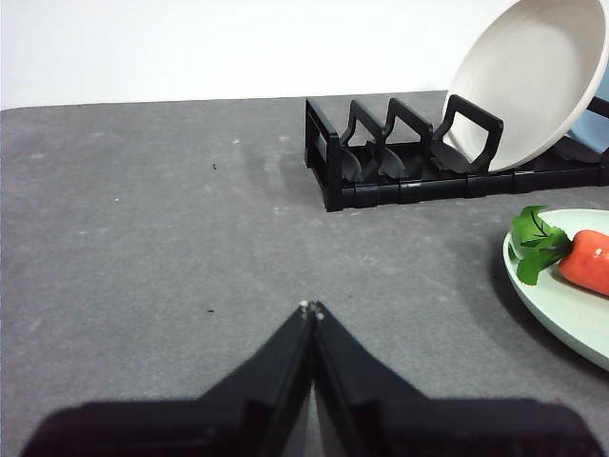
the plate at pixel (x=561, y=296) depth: 32.2 cm
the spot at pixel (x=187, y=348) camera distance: 27.7 cm
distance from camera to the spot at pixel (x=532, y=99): 45.6 cm
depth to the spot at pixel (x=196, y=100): 72.7 cm
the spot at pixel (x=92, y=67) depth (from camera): 68.1 cm
